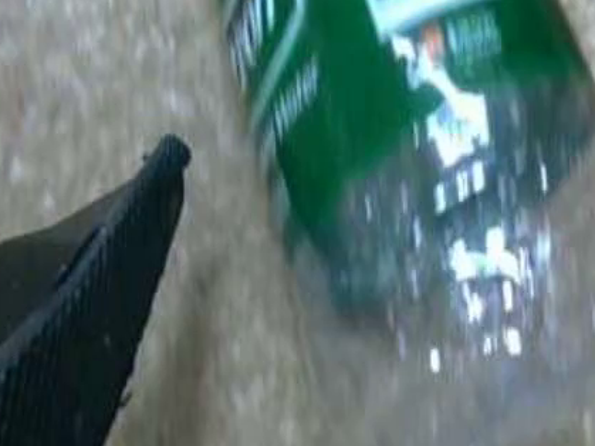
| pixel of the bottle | column 421, row 105 |
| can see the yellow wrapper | false |
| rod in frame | false |
